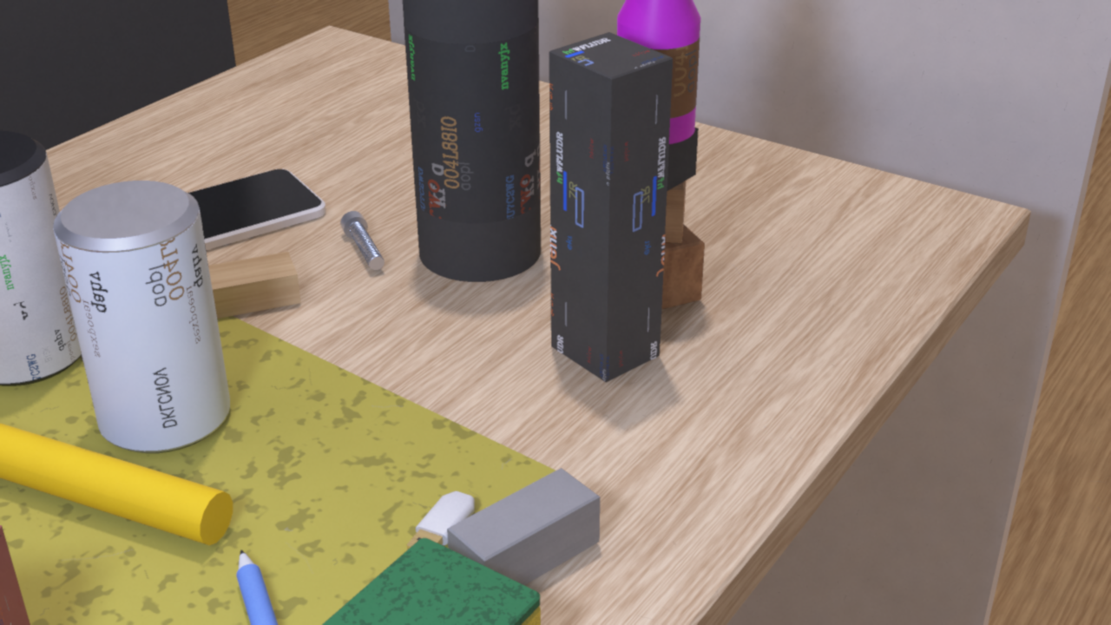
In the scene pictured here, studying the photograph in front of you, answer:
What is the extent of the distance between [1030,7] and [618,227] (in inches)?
16.31

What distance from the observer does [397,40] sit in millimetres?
1276

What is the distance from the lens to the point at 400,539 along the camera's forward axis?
24.66 inches

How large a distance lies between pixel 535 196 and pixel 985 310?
0.423 m

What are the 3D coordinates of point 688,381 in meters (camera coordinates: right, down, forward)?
(0.071, 0.037, 0.733)

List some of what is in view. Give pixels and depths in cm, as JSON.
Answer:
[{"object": "can", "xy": [144, 314], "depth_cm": 63.4}, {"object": "block", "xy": [254, 285], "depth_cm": 78.3}]

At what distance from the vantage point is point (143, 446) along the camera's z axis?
0.673m

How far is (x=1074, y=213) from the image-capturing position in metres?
0.978

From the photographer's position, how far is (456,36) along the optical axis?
29.09 inches

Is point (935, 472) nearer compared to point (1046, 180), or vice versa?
point (1046, 180)

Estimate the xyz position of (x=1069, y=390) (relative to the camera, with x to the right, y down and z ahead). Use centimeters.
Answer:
(79.7, 12.0, 212.5)

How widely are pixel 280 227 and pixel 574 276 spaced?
24.5 cm

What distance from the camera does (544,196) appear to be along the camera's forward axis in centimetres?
91.4

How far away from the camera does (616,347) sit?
724 millimetres

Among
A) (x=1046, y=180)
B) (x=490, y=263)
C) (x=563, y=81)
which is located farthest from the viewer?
(x=1046, y=180)

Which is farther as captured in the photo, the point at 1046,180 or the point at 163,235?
the point at 1046,180

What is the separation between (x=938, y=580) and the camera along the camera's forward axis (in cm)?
120.0

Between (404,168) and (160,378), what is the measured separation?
1.097ft
